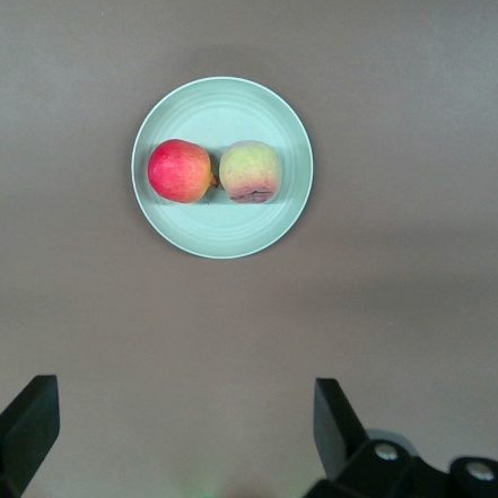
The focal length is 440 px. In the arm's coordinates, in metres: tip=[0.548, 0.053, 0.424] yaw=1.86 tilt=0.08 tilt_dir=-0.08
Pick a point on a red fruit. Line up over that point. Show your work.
Red fruit: at (180, 173)
Going straight down, the gripper lands at: (217, 213)
Offset right in the image ≈ -0.039 m
Offset up in the image ≈ 0.058 m
Image right, in the arm's axes = (cos(yaw), sin(yaw)) = (cos(1.86), sin(1.86)) = (-0.285, 0.958)
Image up, in the arm's axes = (-sin(yaw), cos(yaw)) = (-0.958, -0.285)
Move = offset right × image right + offset up × image up = -0.039 × (-0.285, 0.958) + 0.058 × (-0.958, -0.285) = (-0.044, -0.054) m
New position = tip + move = (0.548, 0.053) + (-0.044, -0.054) = (0.504, -0.001) m
Length of the move = √((-0.044)² + (-0.054)²) = 0.070 m
Already lined up (within 0.02 m)? 0.070 ≥ 0.02, so no
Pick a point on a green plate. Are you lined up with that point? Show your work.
Green plate: at (212, 113)
Going straight down, the gripper lands at: (217, 213)
Offset right in the image ≈ -0.004 m
Offset up in the image ≈ 0.127 m
Image right, in the arm's axes = (cos(yaw), sin(yaw)) = (cos(1.86), sin(1.86)) = (-0.285, 0.958)
Image up, in the arm's axes = (-sin(yaw), cos(yaw)) = (-0.958, -0.285)
Move = offset right × image right + offset up × image up = -0.004 × (-0.285, 0.958) + 0.127 × (-0.958, -0.285) = (-0.121, -0.040) m
New position = tip + move = (0.548, 0.053) + (-0.121, -0.040) = (0.427, 0.013) m
Length of the move = √((-0.121)² + (-0.040)²) = 0.127 m
Lined up (within 0.02 m)? 0.127 ≥ 0.02, so no
